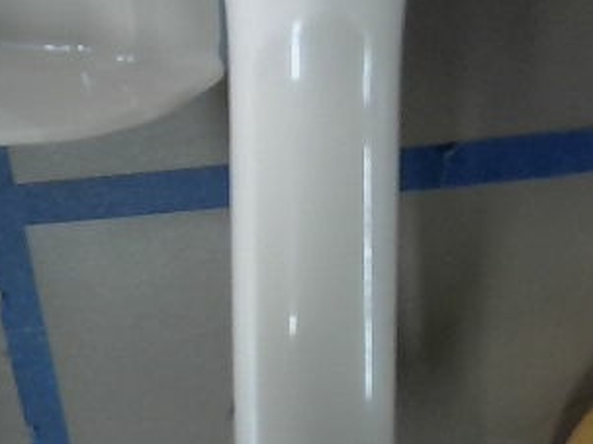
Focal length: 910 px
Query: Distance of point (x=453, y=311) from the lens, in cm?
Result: 20.9 centimetres.
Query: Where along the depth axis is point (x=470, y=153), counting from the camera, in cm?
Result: 19.5 centimetres.
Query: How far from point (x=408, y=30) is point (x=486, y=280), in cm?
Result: 5.9 centimetres.
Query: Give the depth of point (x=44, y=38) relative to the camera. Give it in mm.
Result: 180 millimetres.
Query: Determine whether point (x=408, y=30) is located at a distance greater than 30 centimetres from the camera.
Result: No.
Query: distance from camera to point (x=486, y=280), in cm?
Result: 20.6 centimetres.
